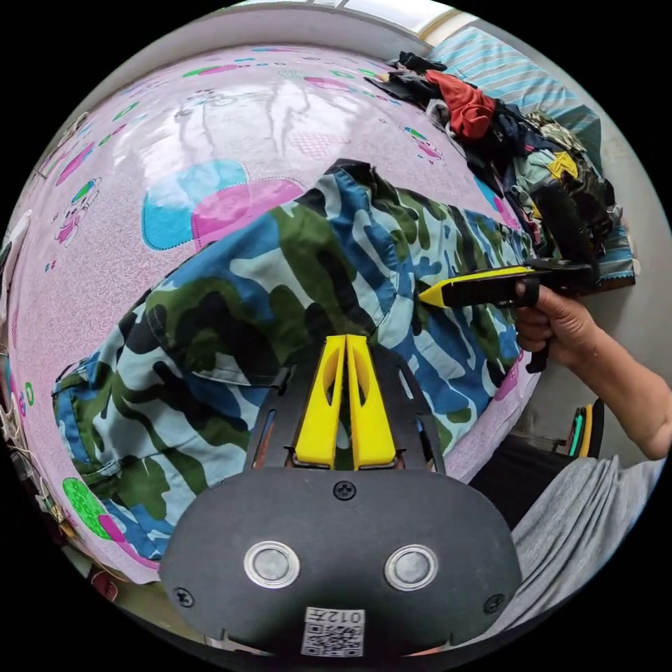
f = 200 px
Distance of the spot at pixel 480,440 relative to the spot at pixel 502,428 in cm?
9.4
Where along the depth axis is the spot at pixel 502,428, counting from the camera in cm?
29.2
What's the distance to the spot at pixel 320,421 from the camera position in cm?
7.3
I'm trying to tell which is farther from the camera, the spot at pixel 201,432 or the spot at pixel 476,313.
spot at pixel 476,313
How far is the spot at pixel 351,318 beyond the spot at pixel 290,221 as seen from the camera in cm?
3.8
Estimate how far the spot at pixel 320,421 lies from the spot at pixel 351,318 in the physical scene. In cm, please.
13.0
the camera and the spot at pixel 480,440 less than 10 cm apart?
No.
